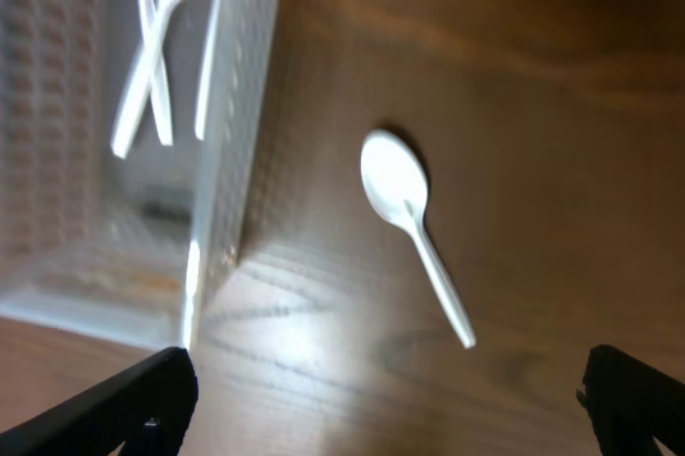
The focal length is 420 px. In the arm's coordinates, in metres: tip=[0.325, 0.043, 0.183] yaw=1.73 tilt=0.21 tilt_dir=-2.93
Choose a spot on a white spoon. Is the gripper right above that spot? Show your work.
White spoon: pixel (394, 183)
Going straight down, the gripper lands at: (386, 216)
Gap right in the picture ≈ 0.006 m
Gap up in the picture ≈ 0.022 m
Picture right, in the arm's axes = (cos(yaw), sin(yaw)) = (cos(1.73), sin(1.73)) = (-0.159, 0.987)
Picture up, in the arm's axes = (-sin(yaw), cos(yaw)) = (-0.987, -0.159)
Move = gap right × picture right + gap up × picture up = 0.006 × (-0.159, 0.987) + 0.022 × (-0.987, -0.159) = (-0.023, 0.002) m
Target = tip + move = (0.325, 0.043) + (-0.023, 0.002) = (0.302, 0.045) m
Length of the move = √((-0.023)² + 0.002²) = 0.023 m
Lined up (within 0.02 m)? 0.023 ≥ 0.02, so no
